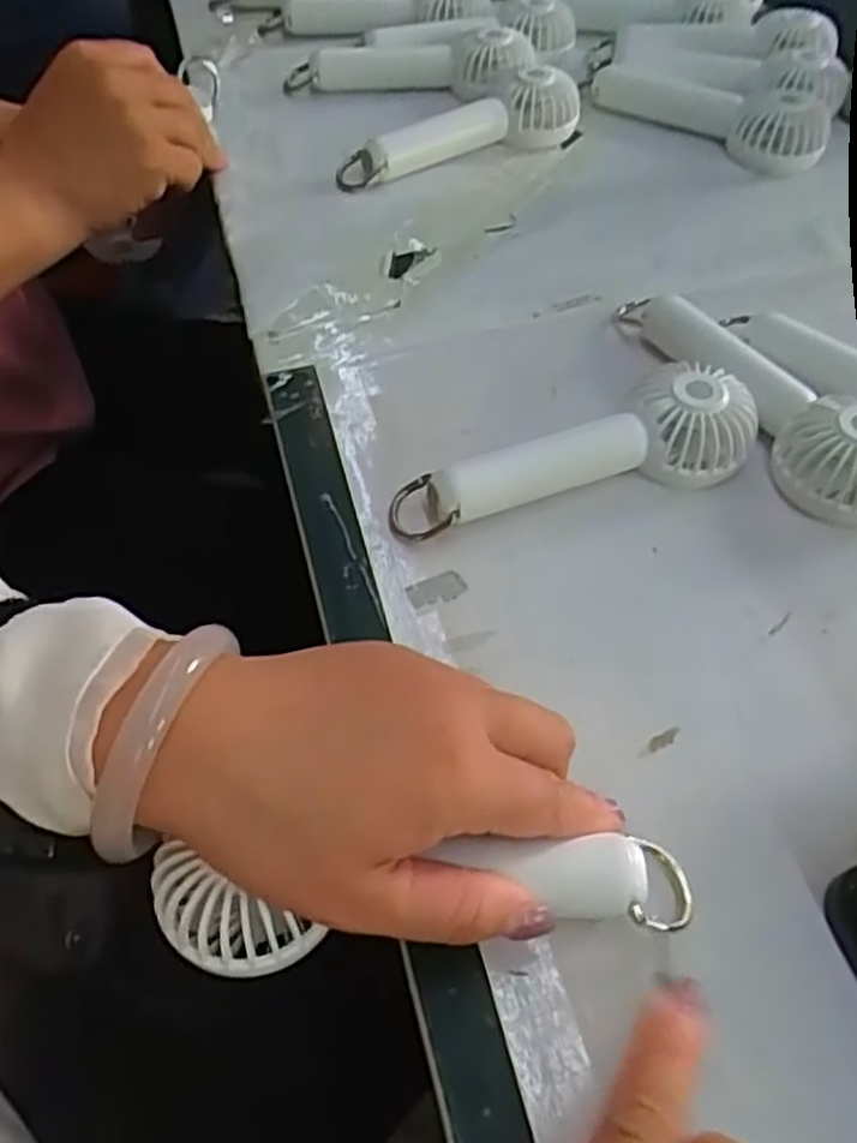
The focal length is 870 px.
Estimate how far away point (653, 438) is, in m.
0.356
